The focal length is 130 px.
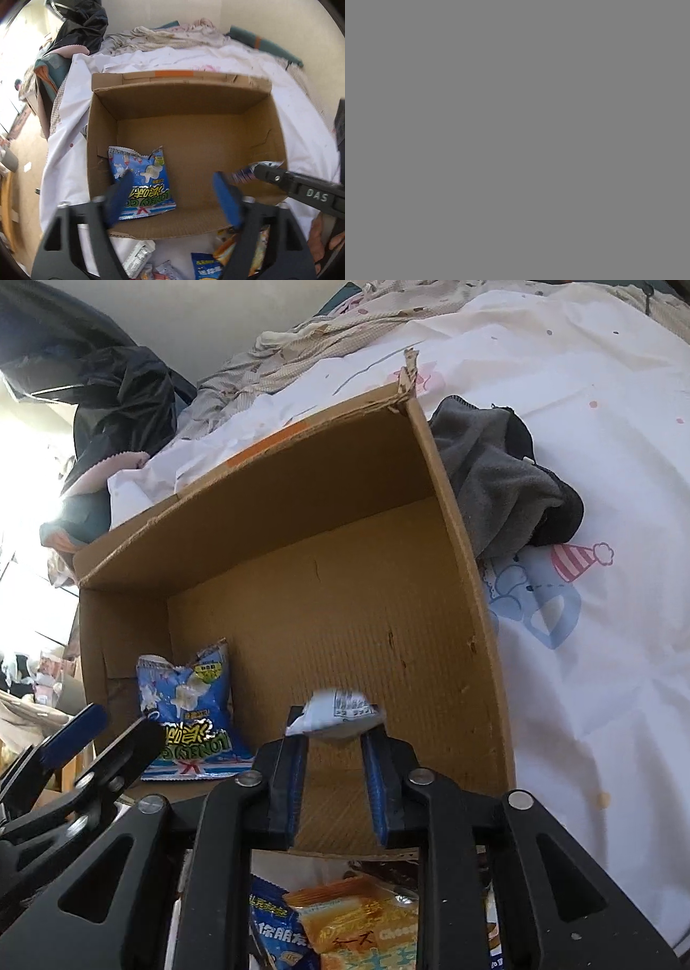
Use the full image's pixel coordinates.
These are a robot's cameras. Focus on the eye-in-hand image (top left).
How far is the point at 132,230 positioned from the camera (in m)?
0.128

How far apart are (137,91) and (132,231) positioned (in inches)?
6.95

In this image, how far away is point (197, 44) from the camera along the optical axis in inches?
26.24

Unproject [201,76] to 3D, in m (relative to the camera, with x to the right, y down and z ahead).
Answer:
(0.076, -0.164, 0.320)

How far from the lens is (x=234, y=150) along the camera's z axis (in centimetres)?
24.8

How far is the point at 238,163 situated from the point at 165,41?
2.609 feet

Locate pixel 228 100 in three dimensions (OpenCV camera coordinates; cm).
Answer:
(9.3, -6.3, 20.6)

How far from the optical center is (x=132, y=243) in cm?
16.0

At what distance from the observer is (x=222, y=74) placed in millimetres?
322

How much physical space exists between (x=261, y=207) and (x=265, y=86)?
220mm

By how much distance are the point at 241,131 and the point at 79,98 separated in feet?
1.449

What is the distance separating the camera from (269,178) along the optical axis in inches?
4.64

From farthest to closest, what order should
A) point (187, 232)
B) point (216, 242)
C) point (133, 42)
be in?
1. point (133, 42)
2. point (216, 242)
3. point (187, 232)

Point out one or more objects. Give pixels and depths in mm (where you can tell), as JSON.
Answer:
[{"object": "blue snack bag", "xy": [147, 172], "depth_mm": 178}, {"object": "open cardboard box", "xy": [181, 86], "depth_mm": 163}, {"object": "small white packet", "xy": [243, 175], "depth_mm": 184}, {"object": "black garment", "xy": [84, 25]}]

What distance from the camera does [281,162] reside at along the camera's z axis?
152mm

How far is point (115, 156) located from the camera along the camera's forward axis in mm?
176

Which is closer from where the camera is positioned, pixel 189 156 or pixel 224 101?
pixel 224 101

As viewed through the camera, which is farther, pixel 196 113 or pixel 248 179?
pixel 196 113
